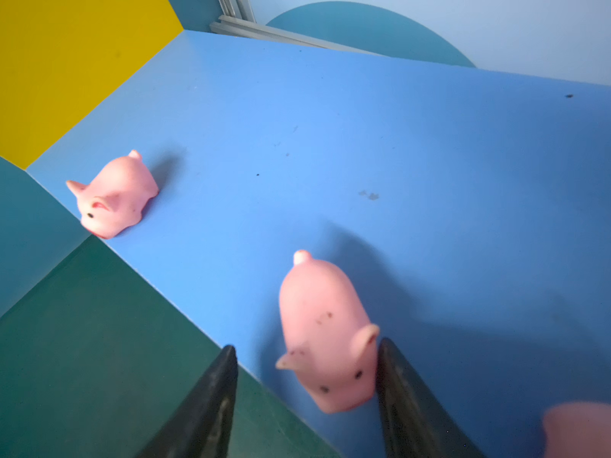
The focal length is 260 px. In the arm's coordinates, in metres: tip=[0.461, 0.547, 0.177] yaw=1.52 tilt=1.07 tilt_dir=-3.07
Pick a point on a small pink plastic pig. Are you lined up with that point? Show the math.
Small pink plastic pig: pixel (330, 334)
Where the gripper would land if lowered straight down: (298, 358)
Gap right in the image ≈ 0.015 m
Gap up in the image ≈ 0.004 m
Image right, in the arm's axes = (cos(yaw), sin(yaw)) = (cos(1.52), sin(1.52)) = (0.051, 0.999)
Image up, in the arm's axes = (-sin(yaw), cos(yaw)) = (-0.999, 0.051)
Move = gap right · image right + gap up · image up = 0.015 · (0.051, 0.999) + 0.004 · (-0.999, 0.051) = (-0.003, 0.015) m
Goal = tip + move = (0.461, 0.547) + (-0.003, 0.015) = (0.458, 0.562) m
Distance to move = √((-0.003)² + 0.015²) = 0.015 m
Lined up (within 0.02 m)? 0.015 < 0.02, so yes
